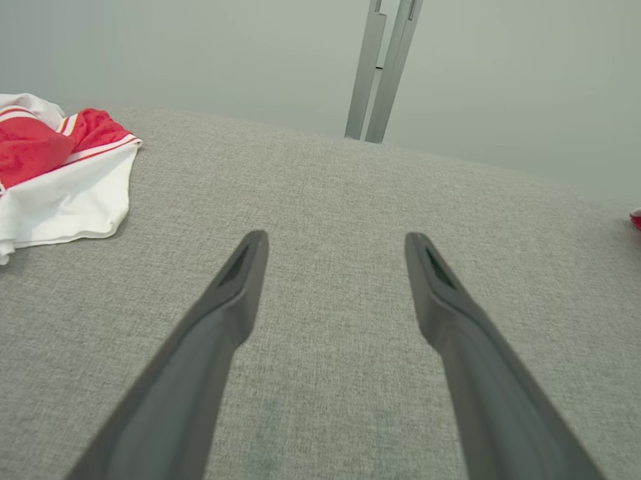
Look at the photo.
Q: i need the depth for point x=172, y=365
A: approx. 6.5 centimeters
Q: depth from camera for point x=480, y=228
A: approx. 27.7 centimeters
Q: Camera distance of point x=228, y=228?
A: approx. 23.7 centimeters
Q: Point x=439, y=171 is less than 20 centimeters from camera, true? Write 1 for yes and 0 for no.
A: 0
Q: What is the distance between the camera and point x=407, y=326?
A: approx. 19.7 centimeters
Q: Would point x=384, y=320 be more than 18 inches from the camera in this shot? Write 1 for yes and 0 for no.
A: 0
